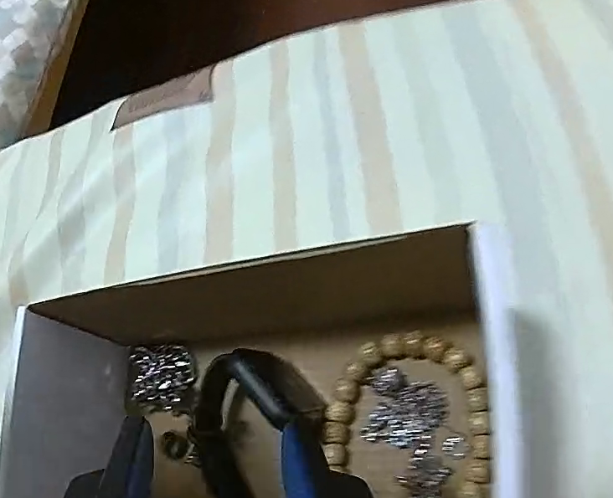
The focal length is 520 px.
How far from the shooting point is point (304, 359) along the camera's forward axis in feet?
0.694

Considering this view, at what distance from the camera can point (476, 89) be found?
0.762 ft

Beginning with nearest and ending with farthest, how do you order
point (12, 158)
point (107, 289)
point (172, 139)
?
point (107, 289) → point (172, 139) → point (12, 158)

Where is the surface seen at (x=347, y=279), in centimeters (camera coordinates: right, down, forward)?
(1.3, 1.0, 16.9)

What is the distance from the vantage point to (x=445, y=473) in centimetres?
17.3

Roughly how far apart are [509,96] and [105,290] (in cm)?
19.7

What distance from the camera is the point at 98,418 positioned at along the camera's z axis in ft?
0.704

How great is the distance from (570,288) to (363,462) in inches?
4.15

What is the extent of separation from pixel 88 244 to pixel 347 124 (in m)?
0.165

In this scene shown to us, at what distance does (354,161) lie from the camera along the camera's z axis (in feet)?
0.799

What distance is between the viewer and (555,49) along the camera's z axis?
221mm

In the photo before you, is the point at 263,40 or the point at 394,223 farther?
the point at 263,40

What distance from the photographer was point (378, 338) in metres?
0.201

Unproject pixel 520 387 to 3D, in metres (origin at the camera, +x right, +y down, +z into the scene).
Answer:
(0.082, 0.049, 0.178)

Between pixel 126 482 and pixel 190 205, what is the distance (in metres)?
0.200

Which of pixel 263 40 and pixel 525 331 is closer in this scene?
pixel 525 331

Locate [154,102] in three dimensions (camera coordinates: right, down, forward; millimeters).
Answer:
(-94, -95, 311)

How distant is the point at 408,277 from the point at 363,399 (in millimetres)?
59

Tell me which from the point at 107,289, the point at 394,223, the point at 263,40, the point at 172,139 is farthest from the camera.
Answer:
the point at 263,40

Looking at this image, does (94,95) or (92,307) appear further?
(94,95)

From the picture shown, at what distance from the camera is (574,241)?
19.0 cm

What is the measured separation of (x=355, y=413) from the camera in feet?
0.637

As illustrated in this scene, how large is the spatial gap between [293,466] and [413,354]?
10.0 cm
